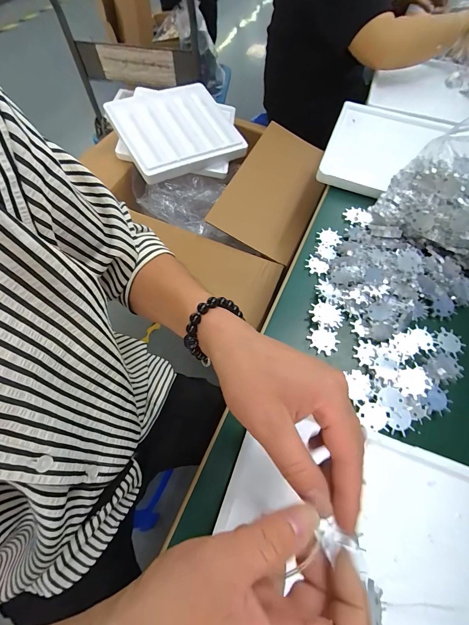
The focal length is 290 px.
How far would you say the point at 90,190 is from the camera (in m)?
0.282

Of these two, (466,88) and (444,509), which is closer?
(444,509)

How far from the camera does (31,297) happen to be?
19.9 cm

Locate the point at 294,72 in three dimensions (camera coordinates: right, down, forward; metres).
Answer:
(0.182, -0.727, 0.894)

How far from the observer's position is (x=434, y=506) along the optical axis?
0.295 meters

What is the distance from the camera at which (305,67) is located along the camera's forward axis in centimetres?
86.2

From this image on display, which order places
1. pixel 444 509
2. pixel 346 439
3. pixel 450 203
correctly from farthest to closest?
pixel 450 203
pixel 444 509
pixel 346 439

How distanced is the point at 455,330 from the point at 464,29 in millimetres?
710

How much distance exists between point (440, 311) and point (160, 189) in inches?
24.36

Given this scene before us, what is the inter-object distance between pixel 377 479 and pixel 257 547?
207mm

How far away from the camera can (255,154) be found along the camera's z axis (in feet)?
2.747

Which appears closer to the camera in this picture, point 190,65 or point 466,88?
point 466,88

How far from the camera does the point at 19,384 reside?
0.194 meters

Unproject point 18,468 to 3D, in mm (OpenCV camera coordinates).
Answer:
(-149, 107, 203)

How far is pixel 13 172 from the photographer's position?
7.43 inches

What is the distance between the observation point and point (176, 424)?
1.619ft

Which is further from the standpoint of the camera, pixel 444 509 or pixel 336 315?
pixel 336 315

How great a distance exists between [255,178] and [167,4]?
1742 millimetres

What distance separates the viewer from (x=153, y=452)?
47.4cm

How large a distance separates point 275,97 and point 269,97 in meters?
0.032

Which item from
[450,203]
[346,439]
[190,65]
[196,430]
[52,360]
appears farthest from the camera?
[190,65]

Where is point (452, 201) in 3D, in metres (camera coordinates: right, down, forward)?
(0.291, -0.149, 0.393)

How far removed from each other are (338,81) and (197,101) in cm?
41.7
